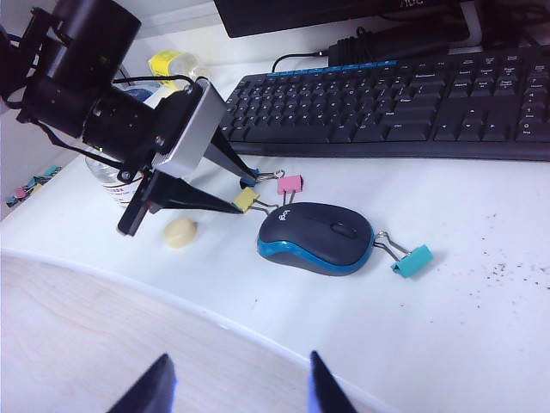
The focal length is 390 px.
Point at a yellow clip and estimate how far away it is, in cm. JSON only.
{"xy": [247, 197], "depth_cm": 41.1}
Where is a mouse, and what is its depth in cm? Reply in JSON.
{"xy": [323, 238], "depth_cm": 29.7}
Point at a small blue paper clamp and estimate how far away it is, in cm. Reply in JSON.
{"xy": [415, 258], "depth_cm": 27.5}
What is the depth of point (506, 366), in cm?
21.8
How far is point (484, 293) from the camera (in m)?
0.252
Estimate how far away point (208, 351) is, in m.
0.362
